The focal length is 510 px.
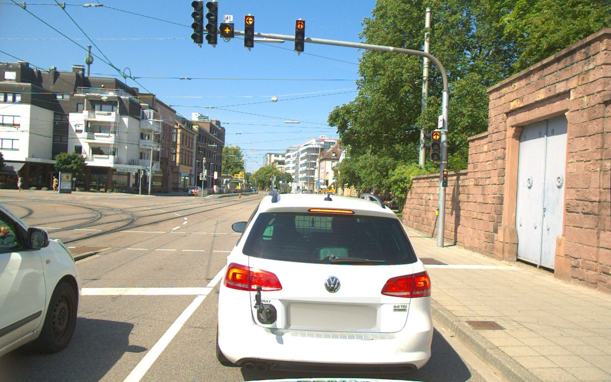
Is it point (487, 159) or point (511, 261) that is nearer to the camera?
point (511, 261)

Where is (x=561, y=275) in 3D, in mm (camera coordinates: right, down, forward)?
(4407, 1469, 9007)

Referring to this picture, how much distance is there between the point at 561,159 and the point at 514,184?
180cm

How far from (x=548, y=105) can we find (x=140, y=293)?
8.08 metres

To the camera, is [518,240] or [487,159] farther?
[487,159]

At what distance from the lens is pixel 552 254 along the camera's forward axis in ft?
32.9

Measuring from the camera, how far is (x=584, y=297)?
7206mm

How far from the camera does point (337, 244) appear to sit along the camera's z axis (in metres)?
3.79

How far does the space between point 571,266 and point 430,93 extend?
61.0 ft

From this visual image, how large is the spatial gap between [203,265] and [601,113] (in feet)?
23.8

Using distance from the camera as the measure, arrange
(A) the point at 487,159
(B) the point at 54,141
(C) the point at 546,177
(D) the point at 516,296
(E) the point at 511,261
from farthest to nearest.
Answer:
(B) the point at 54,141 → (A) the point at 487,159 → (E) the point at 511,261 → (C) the point at 546,177 → (D) the point at 516,296

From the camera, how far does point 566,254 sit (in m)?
8.91

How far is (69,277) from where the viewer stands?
4.80m

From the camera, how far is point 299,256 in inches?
142

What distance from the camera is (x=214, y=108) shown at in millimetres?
27476

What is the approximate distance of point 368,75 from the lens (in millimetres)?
23800

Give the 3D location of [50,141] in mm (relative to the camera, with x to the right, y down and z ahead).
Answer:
(-34875, -5943, 68960)

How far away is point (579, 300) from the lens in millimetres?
6917

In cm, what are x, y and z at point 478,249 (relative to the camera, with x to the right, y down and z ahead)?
(433, 150, 1325)

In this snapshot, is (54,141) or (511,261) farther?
(54,141)

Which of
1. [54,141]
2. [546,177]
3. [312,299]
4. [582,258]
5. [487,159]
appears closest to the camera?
[312,299]

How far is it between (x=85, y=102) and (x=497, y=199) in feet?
220

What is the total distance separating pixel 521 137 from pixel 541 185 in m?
1.55
